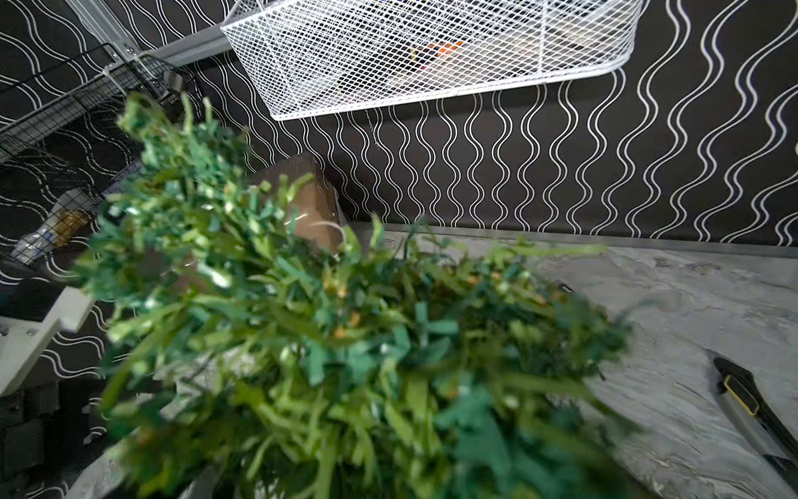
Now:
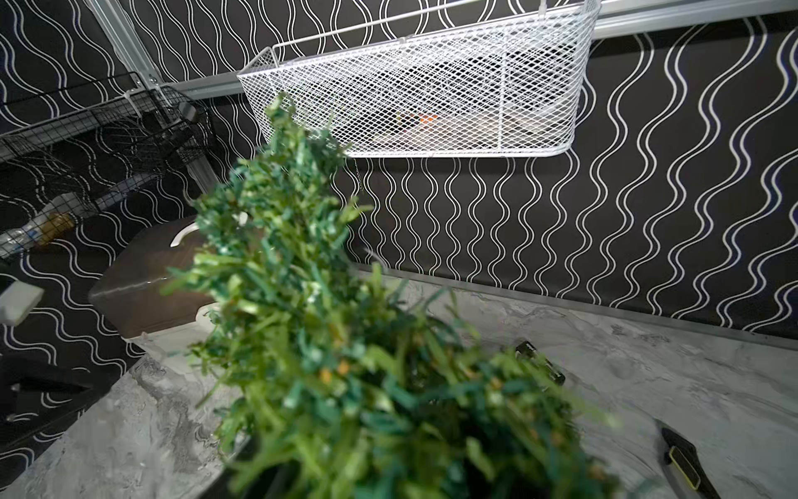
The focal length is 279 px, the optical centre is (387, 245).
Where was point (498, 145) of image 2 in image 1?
[538, 69]
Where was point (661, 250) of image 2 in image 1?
[717, 170]
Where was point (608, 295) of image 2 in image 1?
[650, 226]
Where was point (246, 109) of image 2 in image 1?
[236, 70]
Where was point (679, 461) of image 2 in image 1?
[735, 389]
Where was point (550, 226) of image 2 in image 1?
[587, 158]
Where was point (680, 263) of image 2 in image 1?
[739, 181]
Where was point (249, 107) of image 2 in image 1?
[239, 66]
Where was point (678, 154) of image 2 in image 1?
[753, 50]
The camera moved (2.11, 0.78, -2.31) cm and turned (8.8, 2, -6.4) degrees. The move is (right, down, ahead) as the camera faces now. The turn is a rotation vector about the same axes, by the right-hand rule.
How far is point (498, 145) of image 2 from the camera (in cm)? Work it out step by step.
Same point in image 1: (538, 69)
Lens distortion: small, but non-square pixels can throw off triangulation
Estimated depth ≈ 28.7 cm
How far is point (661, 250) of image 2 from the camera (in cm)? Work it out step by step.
Same point in image 1: (717, 170)
Lens distortion: small
Without the rotation = (717, 170) rotated by (-8.8, -2, 6.4) degrees = (692, 251)
Shift in x = 692 − 661 = 31 px
Pixels from centre = 692 − 387 = 305 px
Depth = (focal length × move right − pixels from centre × move ahead) ÷ shift = (279 × 2.11 − 305 × (-2.31)) ÷ 31 = (588.69 − (-704.55)) ÷ 31 = 1293.24 ÷ 31 = 41.7 cm
